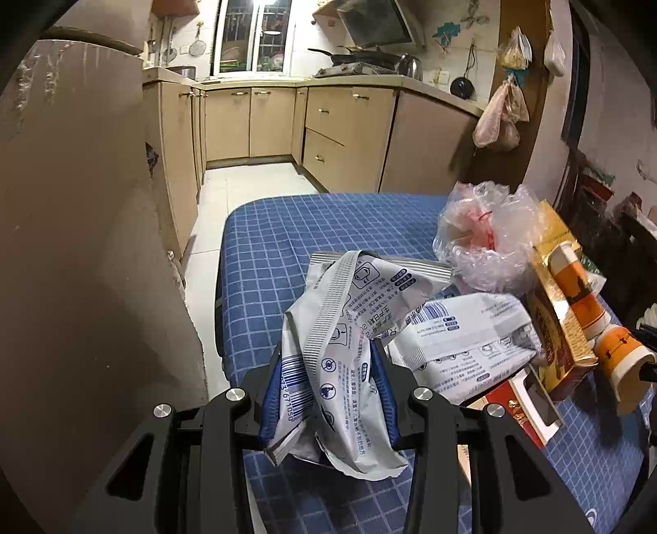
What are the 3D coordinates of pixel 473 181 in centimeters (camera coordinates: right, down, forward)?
(72.4, -48.3, 104.0)

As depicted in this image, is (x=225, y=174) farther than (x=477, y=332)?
Yes

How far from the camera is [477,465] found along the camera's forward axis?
0.165 ft

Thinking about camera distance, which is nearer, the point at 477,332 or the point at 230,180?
the point at 477,332

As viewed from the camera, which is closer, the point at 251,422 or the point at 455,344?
the point at 251,422

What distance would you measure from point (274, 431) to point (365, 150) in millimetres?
1138

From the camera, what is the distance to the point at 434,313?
158 millimetres

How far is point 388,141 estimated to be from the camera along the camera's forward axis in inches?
33.61

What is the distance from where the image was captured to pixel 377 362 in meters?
0.10

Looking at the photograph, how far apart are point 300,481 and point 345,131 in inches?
53.38

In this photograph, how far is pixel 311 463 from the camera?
4.02 inches

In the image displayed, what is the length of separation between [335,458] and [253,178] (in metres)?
2.01

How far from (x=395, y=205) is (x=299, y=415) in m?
0.32

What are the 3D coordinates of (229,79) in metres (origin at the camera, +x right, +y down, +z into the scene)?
(-0.962, -1.934, 1.746)

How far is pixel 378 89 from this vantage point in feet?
2.58

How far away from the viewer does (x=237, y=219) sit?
0.27m

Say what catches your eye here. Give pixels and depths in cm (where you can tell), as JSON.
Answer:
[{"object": "kitchen floor", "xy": [246, 181], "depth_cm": 176.3}, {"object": "crumpled white wrapper", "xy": [341, 329], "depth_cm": 10.4}, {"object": "brown cabinet wall", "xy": [82, 247]}, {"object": "plastic bag", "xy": [485, 238], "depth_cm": 19.4}, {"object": "blue checked table", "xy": [267, 247], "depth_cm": 23.5}, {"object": "yellow box", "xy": [554, 329]}]

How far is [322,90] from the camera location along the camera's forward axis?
126.9cm
